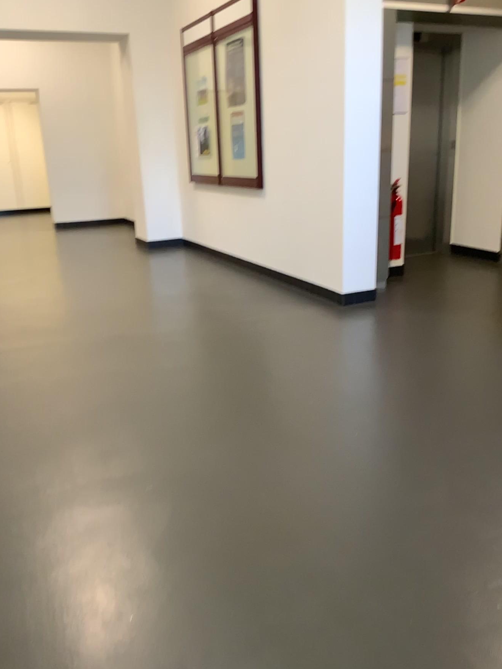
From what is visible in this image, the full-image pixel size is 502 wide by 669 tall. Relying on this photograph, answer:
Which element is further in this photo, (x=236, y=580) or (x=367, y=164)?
(x=367, y=164)

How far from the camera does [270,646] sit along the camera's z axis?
1492 millimetres

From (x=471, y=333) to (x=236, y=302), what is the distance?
70.2 inches

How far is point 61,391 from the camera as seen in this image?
316 centimetres

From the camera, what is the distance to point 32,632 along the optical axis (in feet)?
5.15

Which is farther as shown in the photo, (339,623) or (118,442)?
(118,442)

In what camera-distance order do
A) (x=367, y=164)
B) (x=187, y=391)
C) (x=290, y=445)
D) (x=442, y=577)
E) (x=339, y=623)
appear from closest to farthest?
(x=339, y=623), (x=442, y=577), (x=290, y=445), (x=187, y=391), (x=367, y=164)

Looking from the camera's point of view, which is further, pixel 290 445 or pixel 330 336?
pixel 330 336

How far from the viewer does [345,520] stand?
1.98 m

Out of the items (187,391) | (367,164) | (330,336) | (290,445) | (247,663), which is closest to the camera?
(247,663)

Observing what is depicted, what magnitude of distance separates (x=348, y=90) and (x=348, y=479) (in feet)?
9.59

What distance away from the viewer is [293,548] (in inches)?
73.0

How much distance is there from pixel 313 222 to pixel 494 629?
3.57 m

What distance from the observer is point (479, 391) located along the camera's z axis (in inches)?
117

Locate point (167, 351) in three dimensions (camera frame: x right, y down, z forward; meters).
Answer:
(-0.51, 0.10, 3.71)

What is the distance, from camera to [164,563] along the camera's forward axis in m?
1.81

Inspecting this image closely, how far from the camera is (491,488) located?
2123 mm

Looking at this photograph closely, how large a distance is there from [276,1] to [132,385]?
3275 millimetres

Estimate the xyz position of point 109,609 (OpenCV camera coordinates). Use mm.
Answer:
(-374, 729, 1635)

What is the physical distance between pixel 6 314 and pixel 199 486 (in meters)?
3.04

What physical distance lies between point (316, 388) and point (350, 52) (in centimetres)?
241

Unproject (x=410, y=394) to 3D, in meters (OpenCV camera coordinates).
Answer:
(0.78, 0.29, 2.97)

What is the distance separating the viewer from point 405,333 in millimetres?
3872
